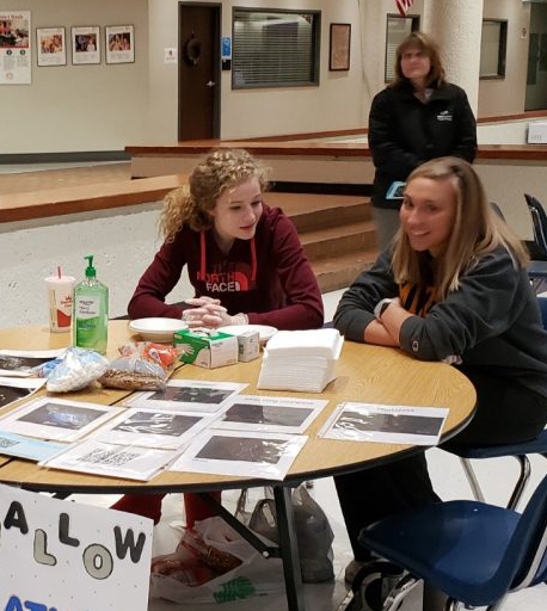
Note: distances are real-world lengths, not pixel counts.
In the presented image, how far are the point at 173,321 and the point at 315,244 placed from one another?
4534 millimetres

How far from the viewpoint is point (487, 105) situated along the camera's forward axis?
15556 mm

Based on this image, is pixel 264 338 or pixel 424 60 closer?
pixel 264 338

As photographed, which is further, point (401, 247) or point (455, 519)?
point (401, 247)

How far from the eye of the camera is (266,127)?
43.0 feet

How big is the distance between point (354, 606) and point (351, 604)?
0.01 metres

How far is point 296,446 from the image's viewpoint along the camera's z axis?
1881mm

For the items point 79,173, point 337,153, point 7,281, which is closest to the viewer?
point 7,281

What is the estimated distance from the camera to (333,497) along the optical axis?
3.44 meters

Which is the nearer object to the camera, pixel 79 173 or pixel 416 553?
pixel 416 553

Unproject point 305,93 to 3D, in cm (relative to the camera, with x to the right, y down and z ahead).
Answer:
(43, -283, 1336)

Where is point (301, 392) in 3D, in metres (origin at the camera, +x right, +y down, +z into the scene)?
(0.06, 0.19, 2.23)

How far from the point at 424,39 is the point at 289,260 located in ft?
7.82

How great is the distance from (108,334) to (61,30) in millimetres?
10801

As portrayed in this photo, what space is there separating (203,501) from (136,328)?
1.86 ft

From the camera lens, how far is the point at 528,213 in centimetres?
744

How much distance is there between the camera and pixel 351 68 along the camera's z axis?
1381 cm

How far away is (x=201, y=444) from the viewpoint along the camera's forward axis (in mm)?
1896

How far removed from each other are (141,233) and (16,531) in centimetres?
337

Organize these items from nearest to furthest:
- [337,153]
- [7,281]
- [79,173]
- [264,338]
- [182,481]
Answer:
[182,481] → [264,338] → [7,281] → [337,153] → [79,173]

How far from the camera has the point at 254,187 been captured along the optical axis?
2841 millimetres

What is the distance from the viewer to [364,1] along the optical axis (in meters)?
13.6

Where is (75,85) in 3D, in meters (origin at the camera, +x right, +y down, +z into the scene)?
(-2.50, -2.79, 12.75)
